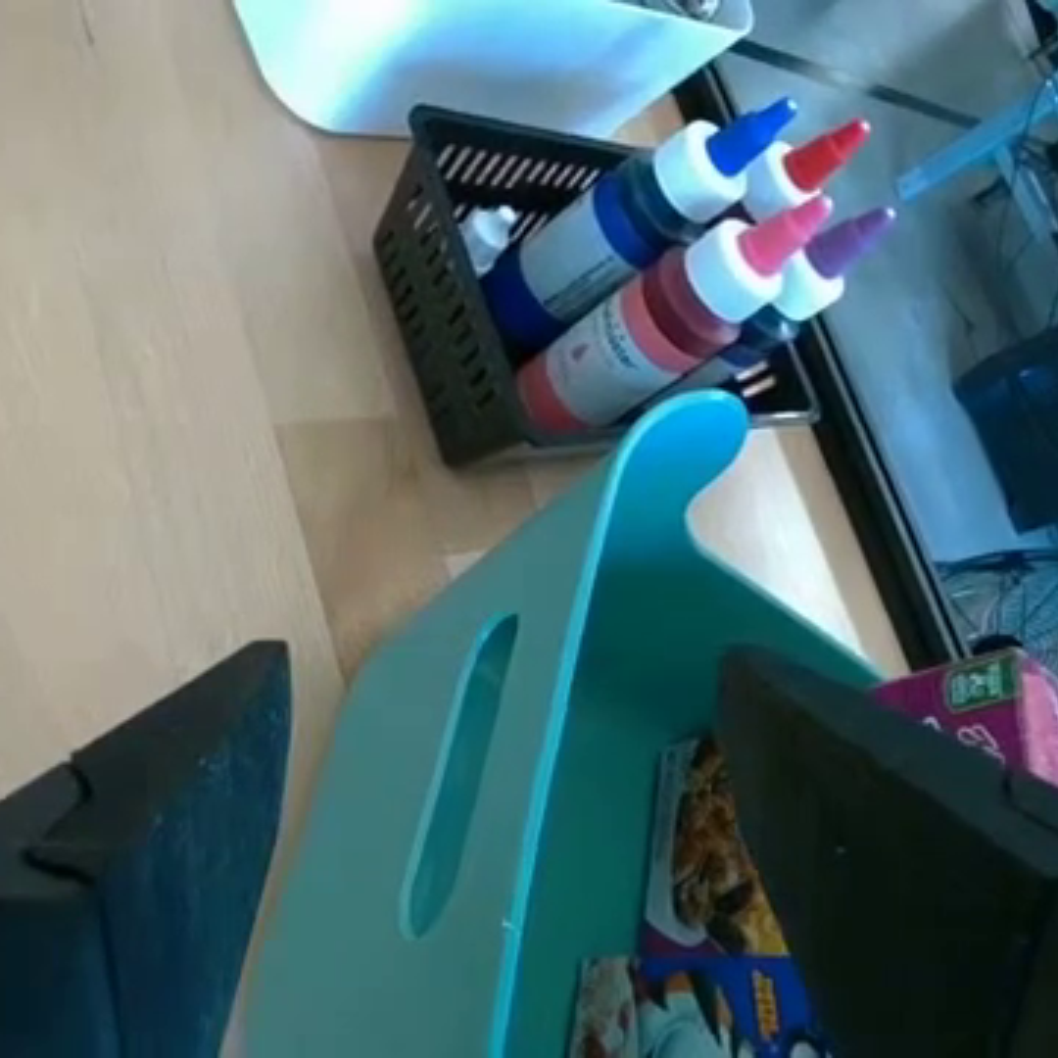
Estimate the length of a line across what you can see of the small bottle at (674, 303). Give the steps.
Physical size ≈ 3.1 cm
Endpoints: (650, 270), (711, 353)
Apparent size = √((711 − 650)² + (353 − 270)²) = 103 px
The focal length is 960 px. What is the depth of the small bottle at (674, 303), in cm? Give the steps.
Distance from the camera = focal length × physical size ÷ apparent size = 960 × 3.1 ÷ 103 = 28.9 cm
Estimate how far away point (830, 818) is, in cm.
8.3
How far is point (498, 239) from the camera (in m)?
0.30
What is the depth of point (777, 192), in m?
0.31
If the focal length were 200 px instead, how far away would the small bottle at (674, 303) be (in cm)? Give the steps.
Distance from the camera = focal length × physical size ÷ apparent size = 200 × 3.1 ÷ 103 = 6.0 cm
